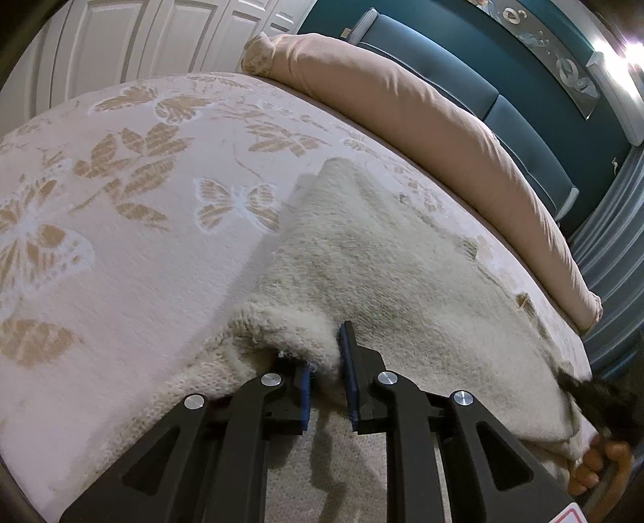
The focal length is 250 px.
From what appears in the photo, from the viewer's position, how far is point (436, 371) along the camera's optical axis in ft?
0.403

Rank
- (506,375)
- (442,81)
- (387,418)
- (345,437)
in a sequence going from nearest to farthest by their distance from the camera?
(387,418) < (345,437) < (506,375) < (442,81)

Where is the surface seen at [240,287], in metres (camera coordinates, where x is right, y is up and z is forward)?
(-0.043, -0.009, 0.124)

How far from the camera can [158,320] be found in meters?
0.092

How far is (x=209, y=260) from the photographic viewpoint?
0.123 metres

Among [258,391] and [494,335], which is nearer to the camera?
[258,391]

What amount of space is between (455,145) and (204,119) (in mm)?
504

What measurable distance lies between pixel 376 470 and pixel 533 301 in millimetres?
501

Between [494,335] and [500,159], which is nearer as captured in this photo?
[494,335]

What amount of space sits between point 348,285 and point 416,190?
285mm

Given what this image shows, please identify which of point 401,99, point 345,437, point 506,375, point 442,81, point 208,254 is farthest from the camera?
point 442,81

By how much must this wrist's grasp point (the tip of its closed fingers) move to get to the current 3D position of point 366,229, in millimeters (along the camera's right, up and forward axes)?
(29, 62, 34)

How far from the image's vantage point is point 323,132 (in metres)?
0.321

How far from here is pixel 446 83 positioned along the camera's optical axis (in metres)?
1.013

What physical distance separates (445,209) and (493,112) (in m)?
1.373

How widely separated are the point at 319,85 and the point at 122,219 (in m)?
0.519

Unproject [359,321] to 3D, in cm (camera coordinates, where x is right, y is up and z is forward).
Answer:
(1.8, -2.6, 12.0)

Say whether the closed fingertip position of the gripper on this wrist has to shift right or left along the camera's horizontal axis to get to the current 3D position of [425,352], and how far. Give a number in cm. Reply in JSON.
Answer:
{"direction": "right", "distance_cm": 5.8}

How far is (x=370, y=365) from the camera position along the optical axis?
88 mm

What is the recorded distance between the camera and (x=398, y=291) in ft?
0.469

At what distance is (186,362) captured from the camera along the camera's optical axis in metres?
0.089

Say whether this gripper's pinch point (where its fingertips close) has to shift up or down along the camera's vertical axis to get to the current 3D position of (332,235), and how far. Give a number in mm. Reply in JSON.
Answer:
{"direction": "up", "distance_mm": 55}

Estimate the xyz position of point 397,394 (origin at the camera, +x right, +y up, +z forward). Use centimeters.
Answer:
(2.3, -3.9, 6.8)

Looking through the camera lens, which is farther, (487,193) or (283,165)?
(487,193)

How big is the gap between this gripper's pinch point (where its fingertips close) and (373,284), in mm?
39

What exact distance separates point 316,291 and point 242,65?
61.4 centimetres

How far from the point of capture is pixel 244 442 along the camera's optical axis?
0.162 feet
